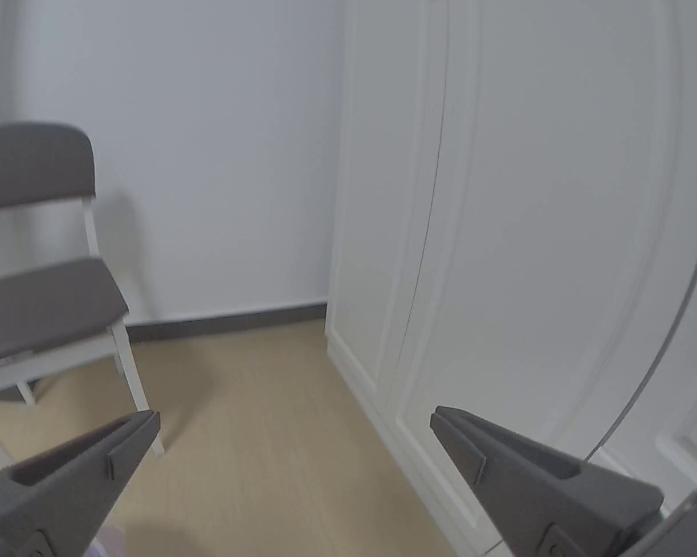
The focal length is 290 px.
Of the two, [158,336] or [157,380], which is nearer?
[157,380]

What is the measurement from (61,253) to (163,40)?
76.3 centimetres

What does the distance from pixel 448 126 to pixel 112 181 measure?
0.93 m

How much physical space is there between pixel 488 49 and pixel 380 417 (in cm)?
82.1

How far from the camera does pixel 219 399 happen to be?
802 millimetres

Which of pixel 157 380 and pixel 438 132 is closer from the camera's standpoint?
pixel 438 132

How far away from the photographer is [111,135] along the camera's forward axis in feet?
2.12

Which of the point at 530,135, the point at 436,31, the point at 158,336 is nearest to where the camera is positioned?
the point at 530,135

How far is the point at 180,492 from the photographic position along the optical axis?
1.696ft

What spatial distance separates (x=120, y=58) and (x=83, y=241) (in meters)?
0.60

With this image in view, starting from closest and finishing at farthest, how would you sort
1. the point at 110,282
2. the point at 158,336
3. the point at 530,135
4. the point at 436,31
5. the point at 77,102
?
1. the point at 530,135
2. the point at 436,31
3. the point at 110,282
4. the point at 77,102
5. the point at 158,336

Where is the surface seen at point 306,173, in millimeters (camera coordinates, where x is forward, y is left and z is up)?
(990, 140, 368)

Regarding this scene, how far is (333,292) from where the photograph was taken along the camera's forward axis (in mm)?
953

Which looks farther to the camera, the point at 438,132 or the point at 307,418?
the point at 307,418

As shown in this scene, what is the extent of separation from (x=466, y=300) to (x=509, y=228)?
0.451 ft

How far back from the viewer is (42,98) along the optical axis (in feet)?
1.59

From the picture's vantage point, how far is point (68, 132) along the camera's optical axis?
0.47 metres

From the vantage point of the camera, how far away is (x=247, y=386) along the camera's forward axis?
0.87m

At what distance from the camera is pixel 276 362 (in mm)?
1000

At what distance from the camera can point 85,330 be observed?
1.196 ft

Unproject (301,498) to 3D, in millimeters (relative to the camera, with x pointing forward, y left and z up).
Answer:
(584, 88, -506)

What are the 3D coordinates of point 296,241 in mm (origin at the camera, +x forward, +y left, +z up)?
(1083, 191, 137)

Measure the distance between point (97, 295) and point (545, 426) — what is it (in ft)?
2.54
